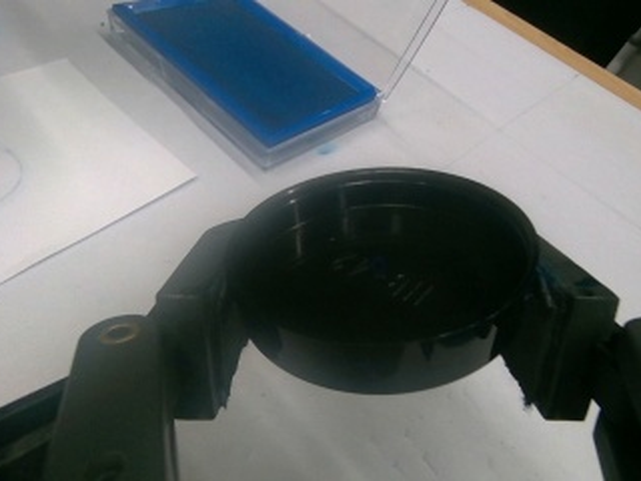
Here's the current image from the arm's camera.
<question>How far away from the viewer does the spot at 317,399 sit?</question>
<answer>14.8 cm</answer>
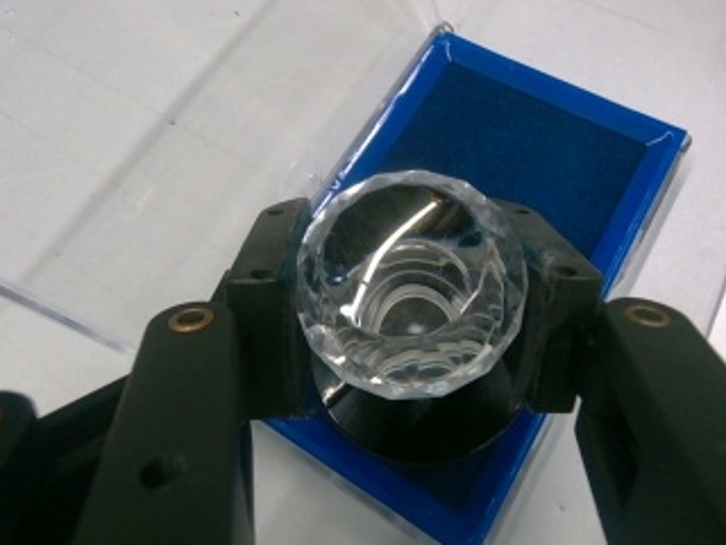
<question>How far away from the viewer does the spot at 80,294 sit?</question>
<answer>15.9 cm</answer>
